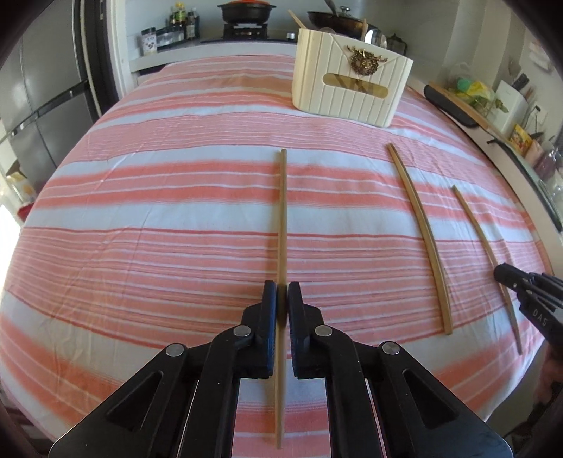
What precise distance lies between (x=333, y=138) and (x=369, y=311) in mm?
193

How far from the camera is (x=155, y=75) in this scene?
1.332 feet

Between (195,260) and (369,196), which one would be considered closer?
(195,260)

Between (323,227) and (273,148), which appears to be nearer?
(323,227)

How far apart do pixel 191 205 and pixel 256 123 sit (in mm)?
143

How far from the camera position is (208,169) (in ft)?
0.600

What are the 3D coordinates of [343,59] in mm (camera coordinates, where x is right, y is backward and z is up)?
(81, -201, 220)

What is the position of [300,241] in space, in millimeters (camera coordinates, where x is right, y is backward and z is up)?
(14, -149, -6)

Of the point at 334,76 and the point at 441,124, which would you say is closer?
the point at 334,76

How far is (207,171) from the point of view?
0.181 meters

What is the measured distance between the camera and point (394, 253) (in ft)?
0.492

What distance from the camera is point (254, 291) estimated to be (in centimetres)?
12.5

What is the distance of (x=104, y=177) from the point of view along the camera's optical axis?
17.0cm

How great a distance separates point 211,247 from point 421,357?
0.527ft

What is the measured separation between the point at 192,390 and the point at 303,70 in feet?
1.063

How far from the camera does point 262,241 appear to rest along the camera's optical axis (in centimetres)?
14.6

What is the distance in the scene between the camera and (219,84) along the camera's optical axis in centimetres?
32.1
